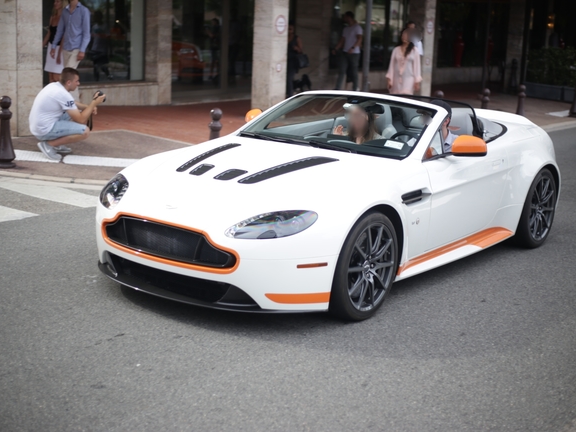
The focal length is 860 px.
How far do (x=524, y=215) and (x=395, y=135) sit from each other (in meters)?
1.76

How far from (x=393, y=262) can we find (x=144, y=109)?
12.5 metres

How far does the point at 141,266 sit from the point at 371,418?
194 cm

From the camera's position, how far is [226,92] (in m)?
20.9

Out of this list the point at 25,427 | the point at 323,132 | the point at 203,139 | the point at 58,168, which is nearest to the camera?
the point at 25,427

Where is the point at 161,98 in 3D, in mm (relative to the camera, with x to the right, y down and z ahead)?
(-2750, -2554, 18631)

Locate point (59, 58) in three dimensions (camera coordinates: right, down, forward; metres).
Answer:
(-3.82, -2.63, 14.30)

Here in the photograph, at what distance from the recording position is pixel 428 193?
20.3 feet

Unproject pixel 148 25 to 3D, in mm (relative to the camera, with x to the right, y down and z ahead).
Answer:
(-2987, -4079, 18348)

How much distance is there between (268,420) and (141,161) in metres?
2.64

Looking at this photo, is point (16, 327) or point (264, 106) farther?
point (264, 106)

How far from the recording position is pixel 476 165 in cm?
682

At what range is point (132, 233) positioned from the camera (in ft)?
17.9

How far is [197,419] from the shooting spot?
13.5 ft

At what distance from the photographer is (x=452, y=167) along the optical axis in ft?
21.4

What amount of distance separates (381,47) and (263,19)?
9.94 meters

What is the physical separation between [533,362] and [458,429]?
45.8 inches

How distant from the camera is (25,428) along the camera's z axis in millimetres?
3921

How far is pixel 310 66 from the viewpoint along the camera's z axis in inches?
917

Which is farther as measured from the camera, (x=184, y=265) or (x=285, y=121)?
(x=285, y=121)

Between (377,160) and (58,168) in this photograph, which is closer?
(377,160)

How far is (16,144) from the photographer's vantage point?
12355mm

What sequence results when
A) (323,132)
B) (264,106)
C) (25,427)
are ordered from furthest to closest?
(264,106), (323,132), (25,427)
